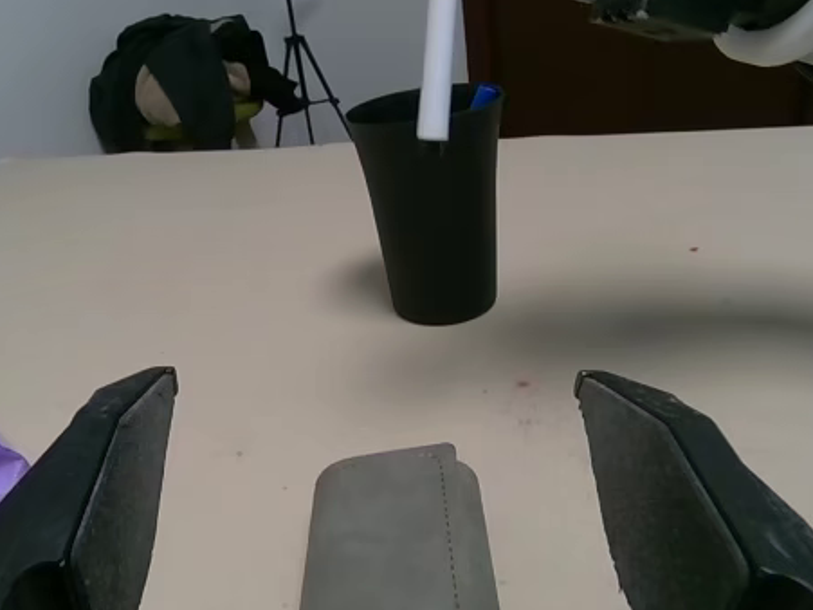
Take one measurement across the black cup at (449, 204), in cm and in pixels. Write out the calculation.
Actual size ≈ 6.4 cm
Edges: (372, 204), (494, 204)
Apparent size = 494 − 372 = 122 px
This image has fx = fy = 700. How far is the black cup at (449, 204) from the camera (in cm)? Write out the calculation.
Depth = focal length × actual size ÷ apparent size = 700 × 6.4 ÷ 122 = 36.7 cm
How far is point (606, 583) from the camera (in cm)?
22.3
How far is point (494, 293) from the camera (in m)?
0.396
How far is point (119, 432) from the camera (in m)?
0.095
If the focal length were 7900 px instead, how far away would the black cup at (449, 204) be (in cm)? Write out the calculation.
Depth = focal length × actual size ÷ apparent size = 7900 × 6.4 ÷ 122 = 414.4 cm
